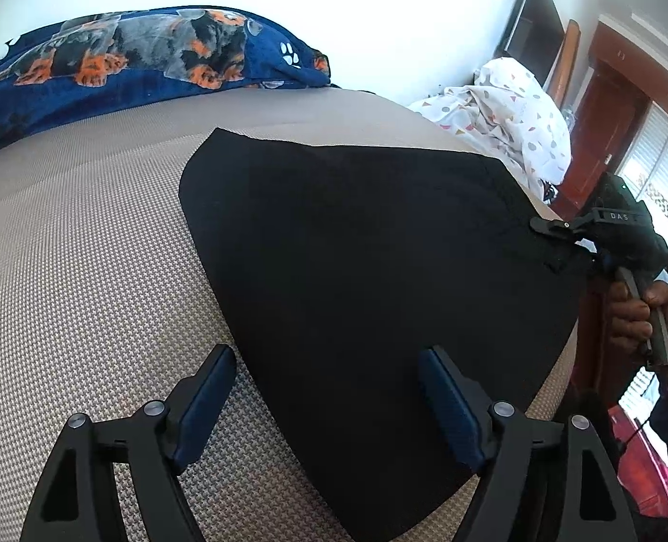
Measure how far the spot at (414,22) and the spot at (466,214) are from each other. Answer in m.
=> 0.863
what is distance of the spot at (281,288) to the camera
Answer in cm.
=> 14.1
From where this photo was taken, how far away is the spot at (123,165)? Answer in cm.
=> 19.8
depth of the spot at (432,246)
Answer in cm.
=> 18.9
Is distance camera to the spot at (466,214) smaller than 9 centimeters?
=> no
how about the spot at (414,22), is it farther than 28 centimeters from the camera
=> yes
